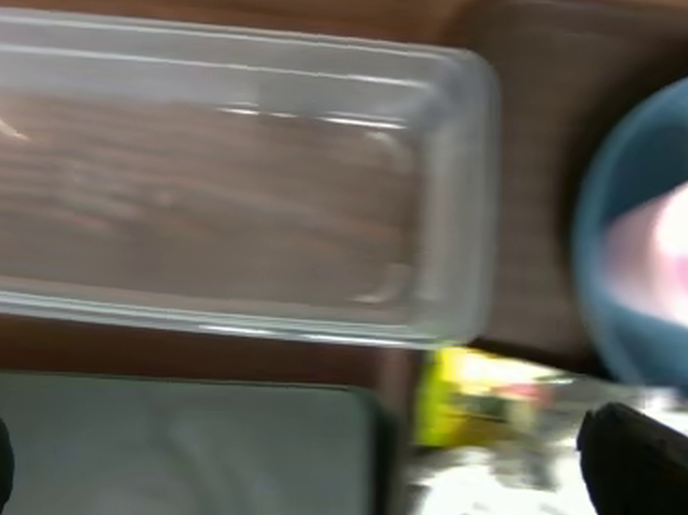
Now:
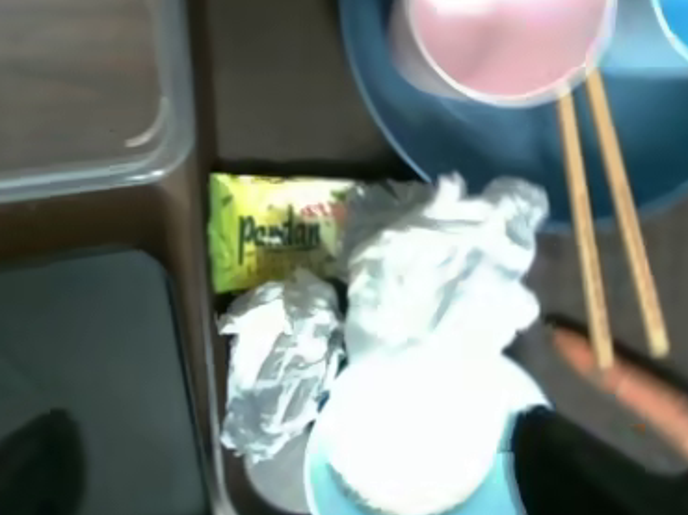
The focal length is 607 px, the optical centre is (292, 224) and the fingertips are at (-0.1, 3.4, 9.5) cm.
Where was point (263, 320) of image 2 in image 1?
[459, 481]
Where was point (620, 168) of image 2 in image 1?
out of view
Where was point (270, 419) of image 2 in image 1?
out of view
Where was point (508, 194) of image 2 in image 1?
out of view
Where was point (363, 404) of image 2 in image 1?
out of view
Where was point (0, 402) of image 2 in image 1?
out of view
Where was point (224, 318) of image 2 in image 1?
[418, 470]
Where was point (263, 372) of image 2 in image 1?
out of view
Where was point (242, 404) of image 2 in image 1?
out of view
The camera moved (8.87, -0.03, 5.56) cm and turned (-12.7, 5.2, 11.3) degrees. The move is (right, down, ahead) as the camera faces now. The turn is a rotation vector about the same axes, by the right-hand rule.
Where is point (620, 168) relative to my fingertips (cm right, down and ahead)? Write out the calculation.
Same point in image 1: out of view, so can't triangulate
Depth by eye ~ 26.4 cm
Right of the camera = (x - centre x) * depth / focal length = (620 - 292) * 26.4 / 607 = 14.3 cm
Down from the camera = (y - centre y) * depth / focal length = (168 - 224) * 26.4 / 607 = -2.4 cm
Offset = (right, down, depth) - fingertips = (14.3, -2.4, 26.4) - (-0.1, 3.4, 9.5) = (14.4, -5.8, 16.9) cm
Between the fingers? no
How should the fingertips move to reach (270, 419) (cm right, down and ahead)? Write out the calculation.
Same point in image 1: out of view, so can't triangulate
Depth by eye ~ 28.2 cm
Right of the camera = (x - centre x) * depth / focal length = (270 - 292) * 28.2 / 607 = -1.0 cm
Down from the camera = (y - centre y) * depth / focal length = (419 - 224) * 28.2 / 607 = 9.1 cm
Offset = (right, down, depth) - fingertips = (-1.0, 9.1, 28.2) - (-0.1, 3.4, 9.5) = (-0.9, 5.7, 18.7) cm
Between the fingers? no
